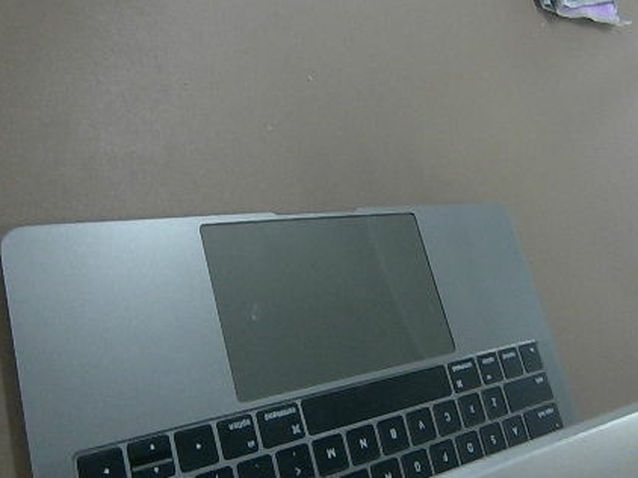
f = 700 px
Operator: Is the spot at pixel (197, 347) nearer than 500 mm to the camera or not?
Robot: yes
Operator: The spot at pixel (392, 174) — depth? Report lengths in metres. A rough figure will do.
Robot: ~0.43 m
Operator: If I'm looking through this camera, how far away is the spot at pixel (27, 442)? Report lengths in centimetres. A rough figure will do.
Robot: ~28 cm
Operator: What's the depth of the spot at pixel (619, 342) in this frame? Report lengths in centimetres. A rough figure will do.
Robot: ~49 cm
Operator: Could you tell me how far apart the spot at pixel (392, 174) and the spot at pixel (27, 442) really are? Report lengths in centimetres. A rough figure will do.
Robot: ~25 cm
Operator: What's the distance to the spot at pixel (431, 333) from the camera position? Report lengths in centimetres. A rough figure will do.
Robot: ~39 cm
